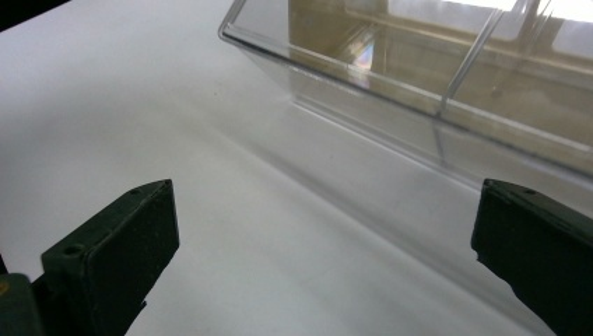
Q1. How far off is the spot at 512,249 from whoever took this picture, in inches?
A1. 3.0 in.

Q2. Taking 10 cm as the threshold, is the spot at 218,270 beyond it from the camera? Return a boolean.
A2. True

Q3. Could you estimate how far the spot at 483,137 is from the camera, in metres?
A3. 0.103 m.

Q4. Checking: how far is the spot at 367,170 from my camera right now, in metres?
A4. 0.197 m.

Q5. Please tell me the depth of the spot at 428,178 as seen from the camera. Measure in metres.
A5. 0.186 m.

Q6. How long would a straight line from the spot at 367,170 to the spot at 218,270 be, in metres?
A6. 0.109 m.

